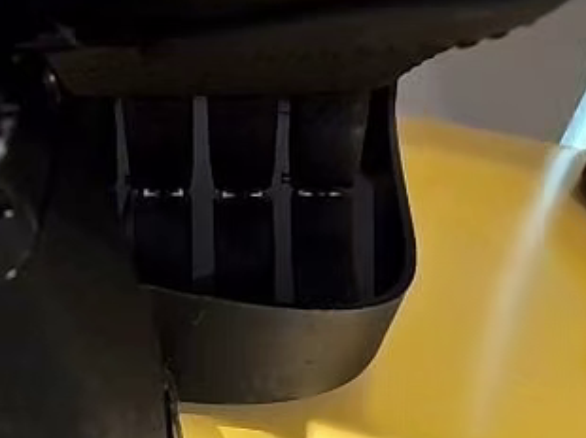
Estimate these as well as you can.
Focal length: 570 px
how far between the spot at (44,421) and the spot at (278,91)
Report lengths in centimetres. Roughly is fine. 5 cm
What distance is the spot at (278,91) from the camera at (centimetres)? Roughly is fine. 7 cm
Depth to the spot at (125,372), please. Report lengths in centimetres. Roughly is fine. 7 cm
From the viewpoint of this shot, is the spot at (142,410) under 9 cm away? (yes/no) Yes
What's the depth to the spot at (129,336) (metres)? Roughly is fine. 0.06 m
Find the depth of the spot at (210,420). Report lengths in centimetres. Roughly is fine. 15 cm
